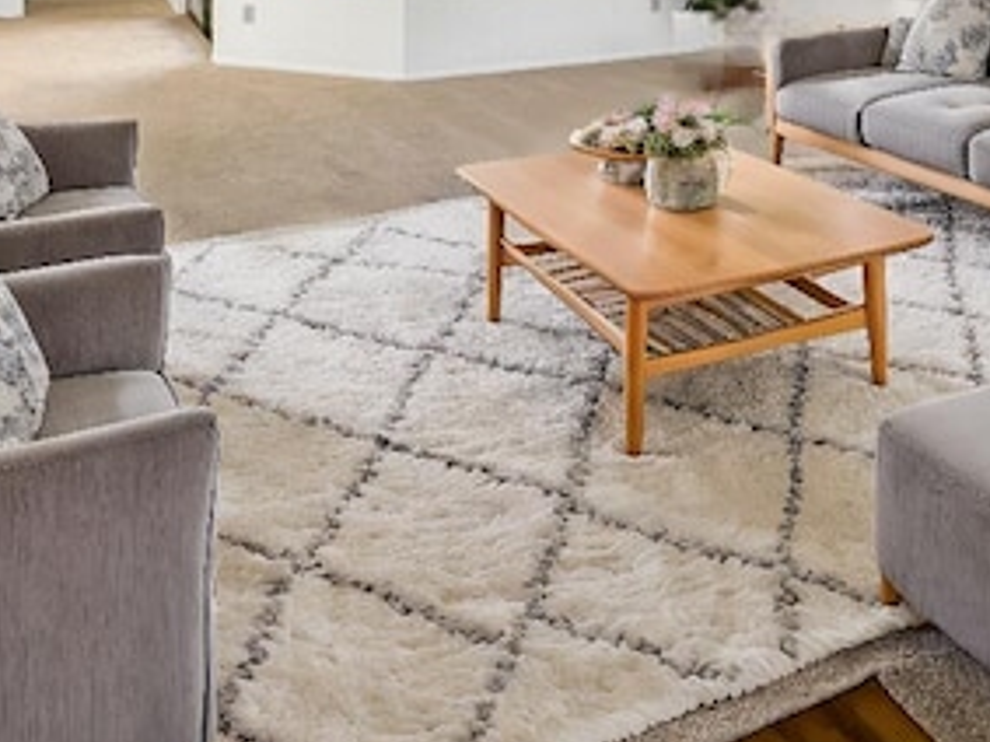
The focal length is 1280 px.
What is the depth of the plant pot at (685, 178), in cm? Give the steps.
Edges: (644, 182), (725, 182)
Physical span ≈ 22.4 cm
Span in the image = 725 - 644 = 81 px
Depth = focal length * physical span / span in the image = 1280 * 22.4 / 81 = 354.0 cm
